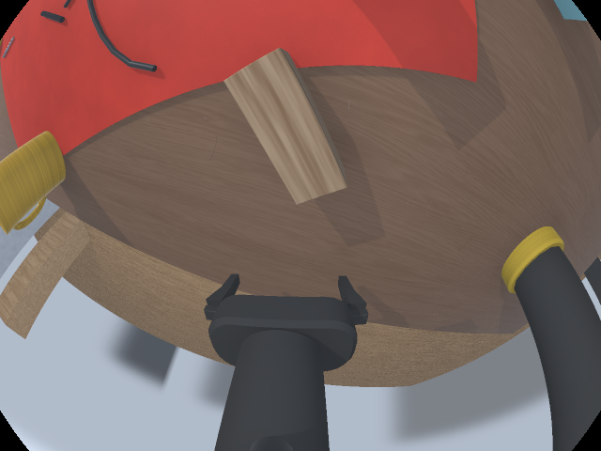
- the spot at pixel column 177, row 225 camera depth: 178 millimeters
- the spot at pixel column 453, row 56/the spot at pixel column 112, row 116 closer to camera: The spot at pixel column 453, row 56
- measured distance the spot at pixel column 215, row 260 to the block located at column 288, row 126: 157 millimeters
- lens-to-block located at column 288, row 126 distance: 93 millimeters
